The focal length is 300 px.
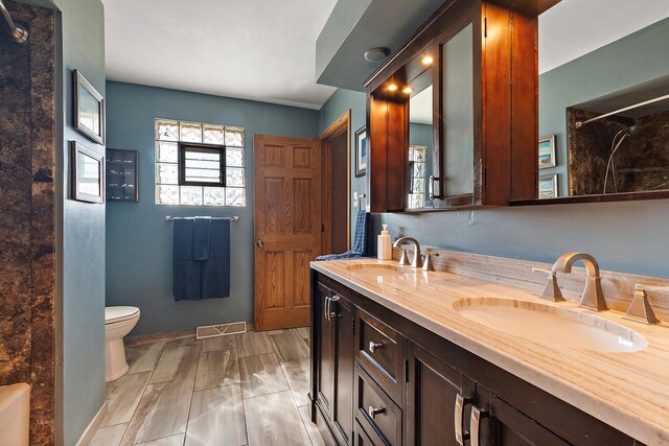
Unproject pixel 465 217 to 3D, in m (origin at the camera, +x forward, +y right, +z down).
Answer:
(1.40, 0.60, -0.02)

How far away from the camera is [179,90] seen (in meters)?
2.99

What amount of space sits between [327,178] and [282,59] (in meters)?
1.32

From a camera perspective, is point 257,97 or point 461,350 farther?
point 257,97

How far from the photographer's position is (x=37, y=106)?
52.0 inches

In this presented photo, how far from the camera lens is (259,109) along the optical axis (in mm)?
3283

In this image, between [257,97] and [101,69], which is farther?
[257,97]

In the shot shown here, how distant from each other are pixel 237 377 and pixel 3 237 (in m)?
1.59

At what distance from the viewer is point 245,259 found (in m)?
3.23

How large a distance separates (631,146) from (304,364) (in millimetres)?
2362

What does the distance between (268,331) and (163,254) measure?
129 centimetres

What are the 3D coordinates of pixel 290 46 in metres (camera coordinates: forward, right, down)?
(2.25, -0.33, -1.31)

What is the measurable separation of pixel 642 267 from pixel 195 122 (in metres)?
3.35

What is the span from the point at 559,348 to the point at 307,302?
2.88 m

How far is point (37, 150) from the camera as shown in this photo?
1.32m

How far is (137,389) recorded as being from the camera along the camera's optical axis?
2.09 m

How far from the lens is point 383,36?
4.97 ft

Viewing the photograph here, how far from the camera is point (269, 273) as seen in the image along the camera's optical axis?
3.19 m

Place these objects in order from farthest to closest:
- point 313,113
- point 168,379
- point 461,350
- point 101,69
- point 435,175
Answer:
point 313,113, point 168,379, point 101,69, point 435,175, point 461,350

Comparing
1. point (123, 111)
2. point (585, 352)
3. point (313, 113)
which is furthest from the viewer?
point (313, 113)

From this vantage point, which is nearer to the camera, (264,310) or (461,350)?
(461,350)

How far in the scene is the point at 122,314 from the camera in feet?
7.44

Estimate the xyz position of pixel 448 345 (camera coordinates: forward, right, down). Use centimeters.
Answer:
(73, 27, 29)
